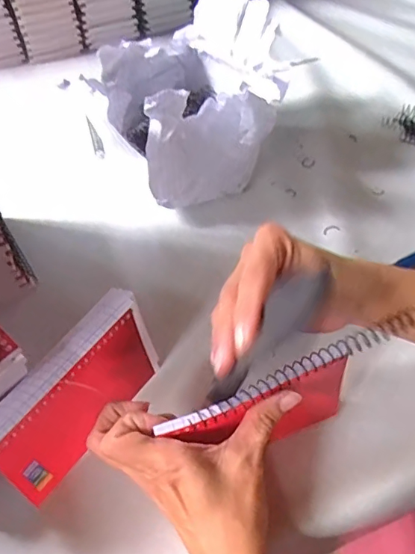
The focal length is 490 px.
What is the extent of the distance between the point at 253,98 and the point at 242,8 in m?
0.150

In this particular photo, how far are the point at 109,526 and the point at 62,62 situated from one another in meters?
0.693

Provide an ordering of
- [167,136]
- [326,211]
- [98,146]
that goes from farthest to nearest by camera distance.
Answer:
[98,146], [326,211], [167,136]

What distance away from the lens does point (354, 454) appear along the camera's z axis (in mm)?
340

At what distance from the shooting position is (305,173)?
561 millimetres

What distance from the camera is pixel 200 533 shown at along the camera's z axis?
0.885 ft

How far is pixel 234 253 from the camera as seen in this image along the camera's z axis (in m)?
0.491

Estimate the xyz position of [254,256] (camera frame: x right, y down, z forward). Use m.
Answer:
(0.027, -0.011, 0.282)

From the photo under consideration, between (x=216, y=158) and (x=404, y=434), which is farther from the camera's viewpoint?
(x=216, y=158)

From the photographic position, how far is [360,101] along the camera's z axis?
660 mm

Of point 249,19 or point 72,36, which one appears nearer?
point 249,19

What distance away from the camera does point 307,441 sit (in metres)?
0.354

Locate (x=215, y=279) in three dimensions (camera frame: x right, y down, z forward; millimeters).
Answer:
(7, 3, 472)

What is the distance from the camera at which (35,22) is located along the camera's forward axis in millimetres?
748

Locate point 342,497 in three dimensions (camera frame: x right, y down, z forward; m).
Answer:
(0.090, 0.148, 0.323)

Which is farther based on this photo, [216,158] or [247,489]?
[216,158]

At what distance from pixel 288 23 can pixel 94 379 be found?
66.5cm

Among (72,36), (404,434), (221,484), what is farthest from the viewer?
(72,36)

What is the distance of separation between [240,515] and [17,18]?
29.76 inches

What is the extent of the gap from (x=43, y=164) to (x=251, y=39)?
310mm

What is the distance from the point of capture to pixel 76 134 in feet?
2.128

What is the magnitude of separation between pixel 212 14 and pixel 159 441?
48.0cm

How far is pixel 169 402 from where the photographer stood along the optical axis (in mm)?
392
